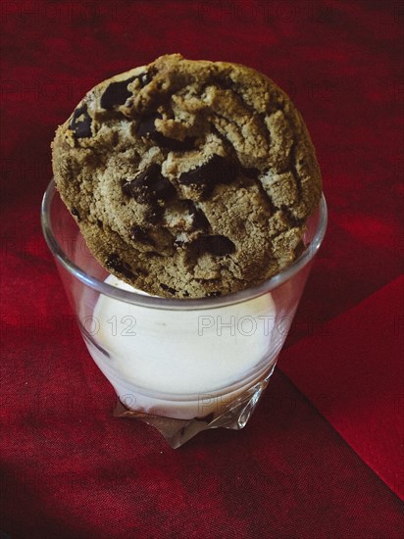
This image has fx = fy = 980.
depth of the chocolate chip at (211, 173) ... 27.5cm.
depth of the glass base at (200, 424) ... 34.4cm.
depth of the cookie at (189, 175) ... 27.5cm.
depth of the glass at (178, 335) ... 30.0cm.
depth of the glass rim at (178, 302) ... 27.6cm.
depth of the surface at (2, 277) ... 40.3cm.
